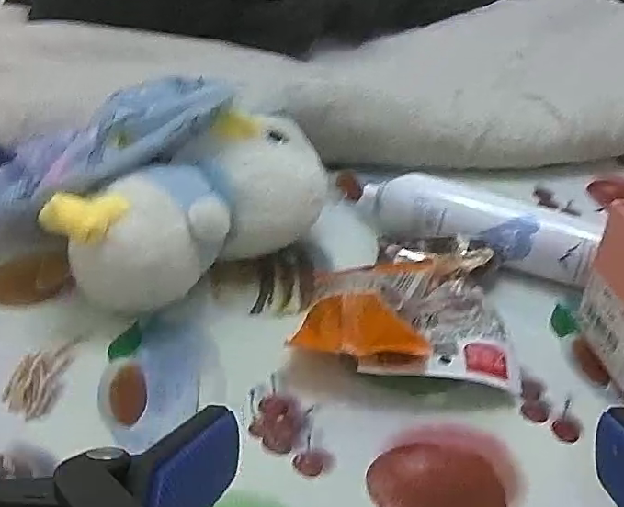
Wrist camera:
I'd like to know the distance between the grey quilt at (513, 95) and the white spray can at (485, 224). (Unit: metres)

0.241

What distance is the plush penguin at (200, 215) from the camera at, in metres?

0.468

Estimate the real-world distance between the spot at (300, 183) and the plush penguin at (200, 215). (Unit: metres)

0.096

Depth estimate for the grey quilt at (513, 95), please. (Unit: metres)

0.730

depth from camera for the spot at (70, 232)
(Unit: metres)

0.430

